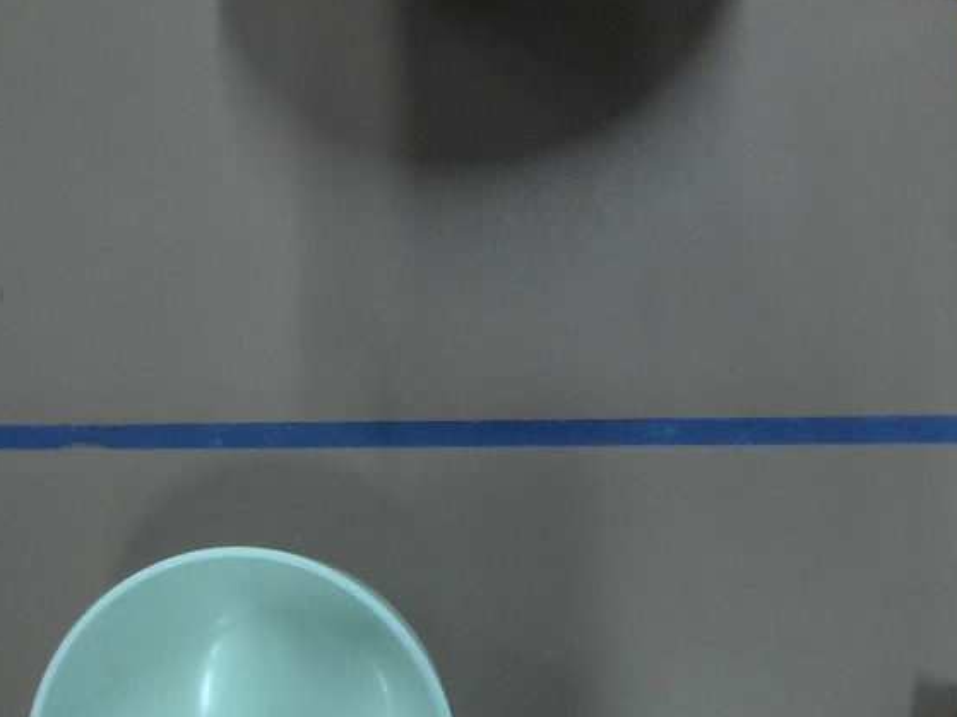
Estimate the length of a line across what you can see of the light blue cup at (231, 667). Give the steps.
True size ≈ 12.2 cm
Edges: (48, 667), (432, 667)
Apparent size = 432 − 48 = 384 px
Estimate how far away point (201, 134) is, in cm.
31.3
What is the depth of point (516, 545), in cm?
29.1
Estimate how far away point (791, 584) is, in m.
0.28
